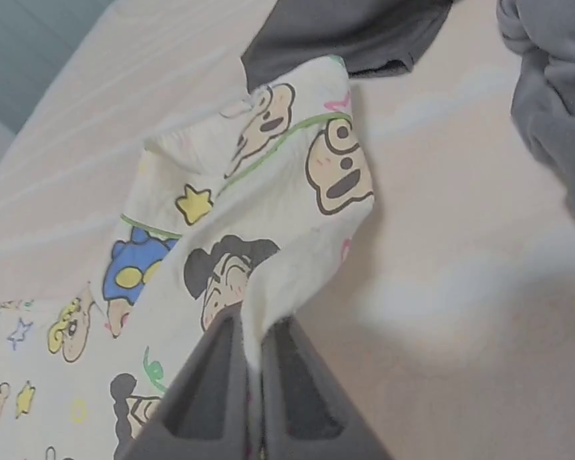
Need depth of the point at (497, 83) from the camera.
approx. 5.0 inches
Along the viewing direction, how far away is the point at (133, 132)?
approx. 10.7 inches
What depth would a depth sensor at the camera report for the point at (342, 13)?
approx. 6.1 inches
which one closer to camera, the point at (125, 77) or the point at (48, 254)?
the point at (48, 254)
